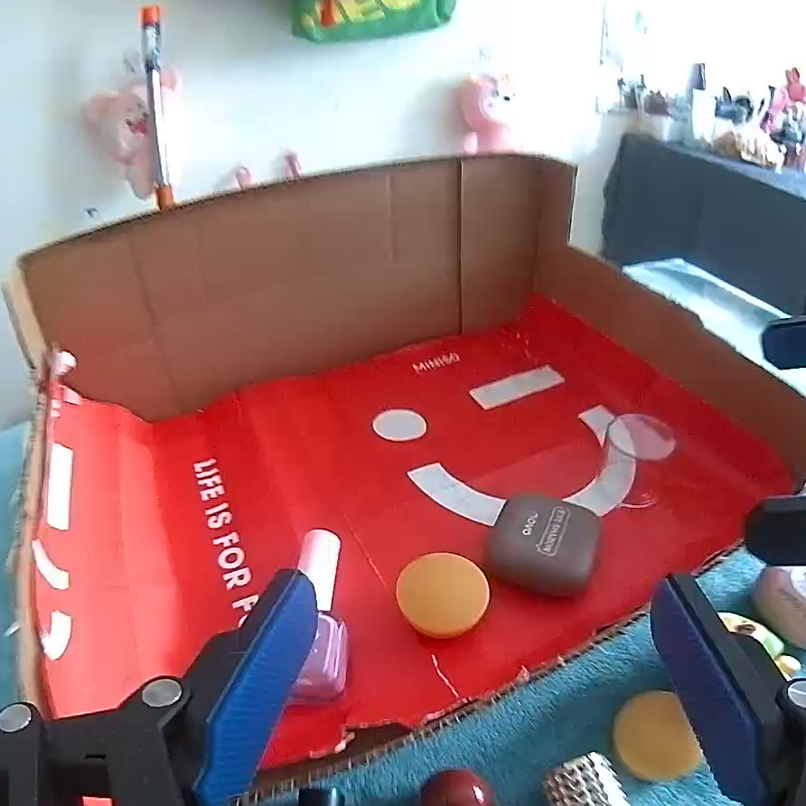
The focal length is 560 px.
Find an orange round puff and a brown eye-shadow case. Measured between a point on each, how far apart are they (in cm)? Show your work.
Orange round puff: at (443, 595), depth ≈ 21.6 cm
Brown eye-shadow case: at (542, 547), depth ≈ 23.7 cm
Gap across the image ≈ 4.4 cm
Depth gap = 23.7 - 21.6 = 2.1 cm
Straight-line distance = √(gap across the image² + depth gap²) = √(4.4² + 2.1²) = 4.9 cm
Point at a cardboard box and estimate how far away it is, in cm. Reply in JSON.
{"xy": [323, 265], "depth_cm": 32.7}
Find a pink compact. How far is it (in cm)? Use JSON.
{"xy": [800, 604], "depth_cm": 21.1}
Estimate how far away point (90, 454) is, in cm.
25.0
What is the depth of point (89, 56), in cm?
67.3
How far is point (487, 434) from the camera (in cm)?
33.1
